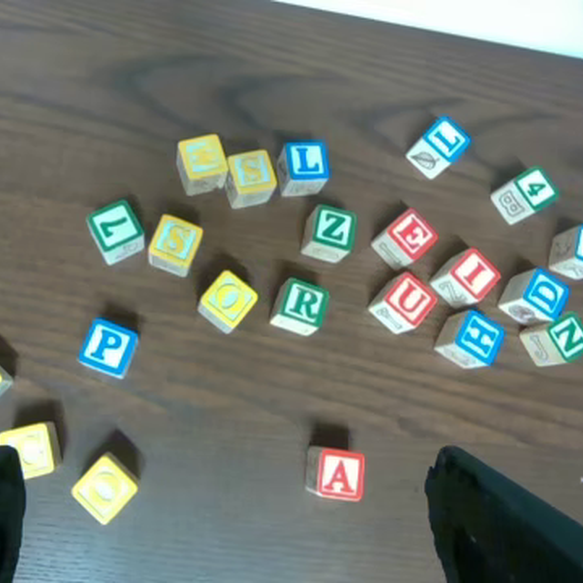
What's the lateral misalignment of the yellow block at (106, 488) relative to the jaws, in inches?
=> 2.8 inches to the left
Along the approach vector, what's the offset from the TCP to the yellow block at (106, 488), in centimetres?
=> 16.4 centimetres
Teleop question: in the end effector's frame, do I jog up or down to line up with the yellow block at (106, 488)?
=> down
